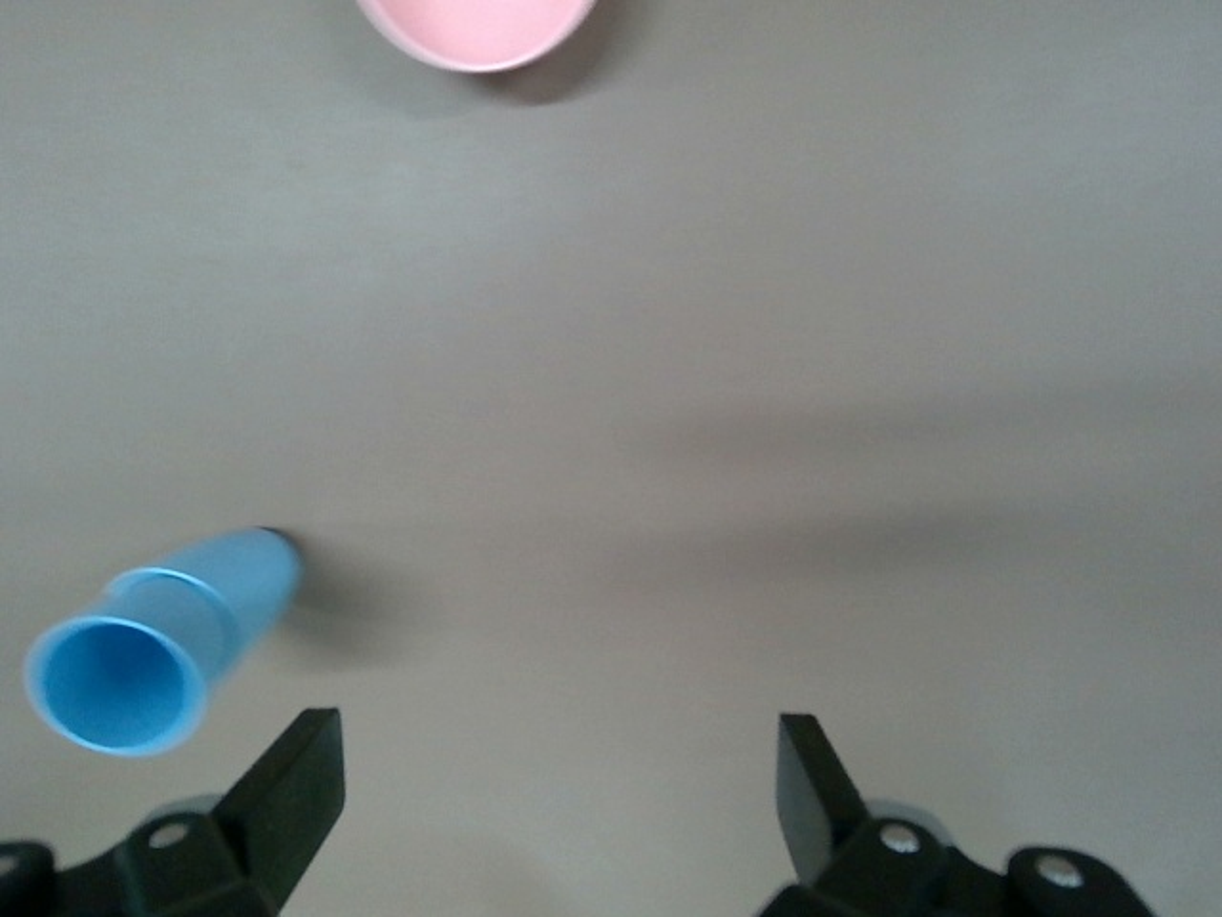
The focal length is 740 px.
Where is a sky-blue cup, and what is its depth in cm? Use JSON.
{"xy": [125, 677], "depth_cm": 39.7}
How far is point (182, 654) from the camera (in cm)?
36.6
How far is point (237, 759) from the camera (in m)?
0.559
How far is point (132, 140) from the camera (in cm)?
44.9
